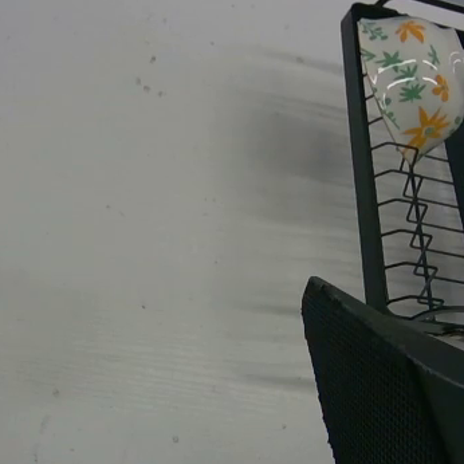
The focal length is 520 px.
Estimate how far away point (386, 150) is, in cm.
53.7
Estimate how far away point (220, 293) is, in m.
0.434
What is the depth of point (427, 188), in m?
0.530
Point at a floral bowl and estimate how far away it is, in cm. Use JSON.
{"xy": [419, 73], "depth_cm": 35.5}
